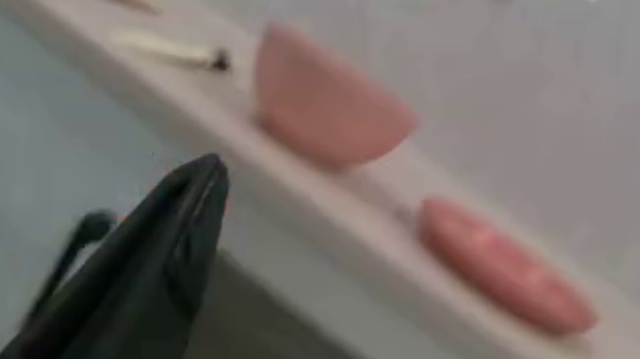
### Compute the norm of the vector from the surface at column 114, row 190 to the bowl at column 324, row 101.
15.5 cm.

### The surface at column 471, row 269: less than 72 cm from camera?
Yes.

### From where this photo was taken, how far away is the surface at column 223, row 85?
56.7 cm.

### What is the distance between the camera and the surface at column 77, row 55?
47.3 cm.

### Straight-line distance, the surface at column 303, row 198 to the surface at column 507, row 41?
63.3 cm.

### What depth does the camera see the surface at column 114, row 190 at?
47.6 cm.

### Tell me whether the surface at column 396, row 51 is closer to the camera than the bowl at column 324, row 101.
No.

